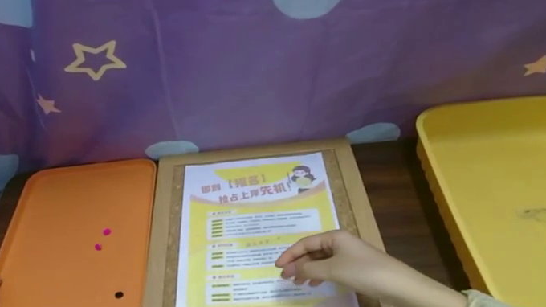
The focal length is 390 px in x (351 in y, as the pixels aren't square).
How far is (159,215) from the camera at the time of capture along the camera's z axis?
54.0 cm

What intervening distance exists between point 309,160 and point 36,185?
17.02 inches

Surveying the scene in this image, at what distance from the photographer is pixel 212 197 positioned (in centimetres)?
56.2

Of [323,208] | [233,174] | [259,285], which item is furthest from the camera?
[233,174]

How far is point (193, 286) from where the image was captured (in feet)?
1.498

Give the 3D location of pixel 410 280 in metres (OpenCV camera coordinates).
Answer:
(0.115, 0.118, 0.329)

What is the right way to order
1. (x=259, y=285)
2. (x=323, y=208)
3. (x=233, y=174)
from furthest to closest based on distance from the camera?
(x=233, y=174) → (x=323, y=208) → (x=259, y=285)

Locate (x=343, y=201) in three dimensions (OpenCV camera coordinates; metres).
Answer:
(0.095, 0.073, 0.546)

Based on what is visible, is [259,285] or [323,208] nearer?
[259,285]

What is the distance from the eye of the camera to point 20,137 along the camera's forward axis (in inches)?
22.70

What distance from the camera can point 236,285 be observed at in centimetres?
45.6

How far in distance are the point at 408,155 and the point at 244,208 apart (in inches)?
10.30

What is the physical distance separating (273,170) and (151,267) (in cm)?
23.7

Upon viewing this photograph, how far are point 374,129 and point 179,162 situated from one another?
12.02 inches

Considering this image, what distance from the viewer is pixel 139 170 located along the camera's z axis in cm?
61.5

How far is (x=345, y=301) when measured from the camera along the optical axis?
0.434 metres

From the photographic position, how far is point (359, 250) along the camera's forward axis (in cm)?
35.4

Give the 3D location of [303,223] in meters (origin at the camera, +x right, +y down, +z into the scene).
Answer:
(0.041, 0.103, 0.519)

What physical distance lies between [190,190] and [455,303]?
379 mm

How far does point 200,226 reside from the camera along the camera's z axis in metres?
0.521

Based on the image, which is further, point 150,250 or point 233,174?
point 233,174

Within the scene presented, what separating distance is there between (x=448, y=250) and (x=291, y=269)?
8.92 inches
